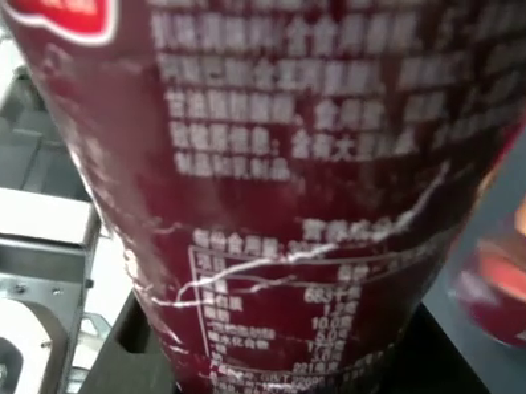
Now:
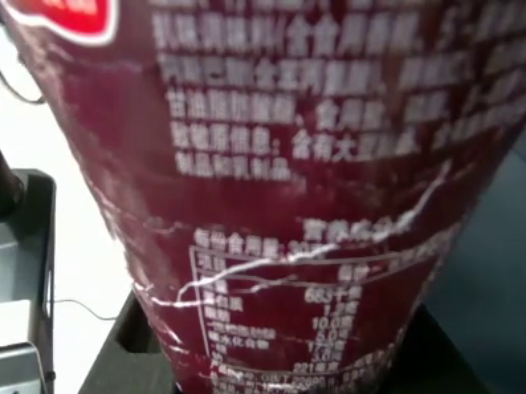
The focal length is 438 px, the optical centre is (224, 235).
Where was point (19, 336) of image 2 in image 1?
[74, 236]
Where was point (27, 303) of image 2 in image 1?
[87, 206]
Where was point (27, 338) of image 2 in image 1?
[81, 240]
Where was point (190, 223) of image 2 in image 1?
on the gripper
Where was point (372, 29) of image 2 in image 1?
on the gripper
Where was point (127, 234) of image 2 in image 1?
on the gripper
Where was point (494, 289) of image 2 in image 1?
out of view
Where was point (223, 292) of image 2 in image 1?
on the gripper
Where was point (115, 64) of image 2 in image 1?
on the gripper
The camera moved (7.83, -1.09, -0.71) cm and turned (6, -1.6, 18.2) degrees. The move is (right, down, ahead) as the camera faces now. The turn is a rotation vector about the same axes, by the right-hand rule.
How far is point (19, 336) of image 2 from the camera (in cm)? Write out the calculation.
Match in image 1: (74, 236)
Lens distortion: small
With the camera's turn undone = (74, 236) rotated by (-6, 1.6, -18.2) degrees = (101, 326)
Shift in x = 101 − 19 = 82 px
Pixels from centre = 101 − 224 = -123 px
Depth = (focal length × move right − pixels from centre × move ahead) ÷ shift = (438 × 7.83 − (-123) × (-0.71)) ÷ 82 = (3429.54 − 87.33) ÷ 82 = 3342.21 ÷ 82 = 40.8 cm
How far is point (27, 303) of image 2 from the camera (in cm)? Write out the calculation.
Match in image 1: (87, 206)
Lens distortion: small
With the camera's turn undone = (87, 206) rotated by (-6, 1.6, -18.2) degrees = (105, 293)
Shift in x = 105 − 27 = 78 px
Pixels from centre = 105 − 224 = -119 px
Depth = (focal length × move right − pixels from centre × move ahead) ÷ shift = (438 × 7.83 − (-119) × (-0.71)) ÷ 78 = (3429.54 − 84.49) ÷ 78 = 3345.05 ÷ 78 = 42.9 cm
